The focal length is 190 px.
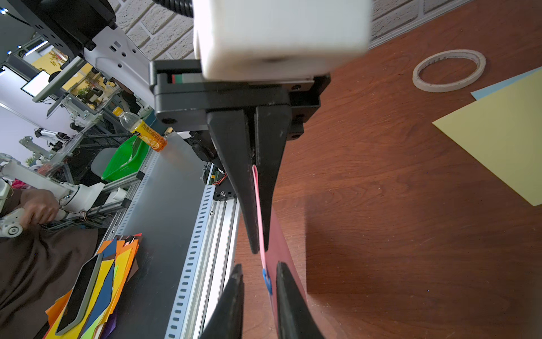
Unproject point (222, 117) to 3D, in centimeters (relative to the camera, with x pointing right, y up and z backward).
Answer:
(-2.3, 2.7, -11.1)

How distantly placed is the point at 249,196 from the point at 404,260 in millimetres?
240

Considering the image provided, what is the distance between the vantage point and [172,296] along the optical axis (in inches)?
15.33

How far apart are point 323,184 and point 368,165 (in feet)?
0.262

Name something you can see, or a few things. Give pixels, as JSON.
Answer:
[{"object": "blue paperclip", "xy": [267, 281]}, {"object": "clear tape roll", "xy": [448, 70]}]

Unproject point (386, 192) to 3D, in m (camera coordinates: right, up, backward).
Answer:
(0.187, -0.036, -0.286)

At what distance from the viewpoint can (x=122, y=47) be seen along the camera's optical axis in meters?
0.300

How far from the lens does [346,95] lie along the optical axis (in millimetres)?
425

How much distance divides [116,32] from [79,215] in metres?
0.717

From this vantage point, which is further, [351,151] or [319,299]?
[351,151]

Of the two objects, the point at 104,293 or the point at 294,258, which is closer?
the point at 294,258

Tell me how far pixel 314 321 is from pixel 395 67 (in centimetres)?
48.8

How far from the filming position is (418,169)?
0.916ft

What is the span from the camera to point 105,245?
1.920 feet

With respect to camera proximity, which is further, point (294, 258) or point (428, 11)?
point (428, 11)

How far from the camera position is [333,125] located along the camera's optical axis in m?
0.400

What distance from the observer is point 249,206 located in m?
0.117

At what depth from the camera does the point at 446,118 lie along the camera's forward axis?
0.970 ft
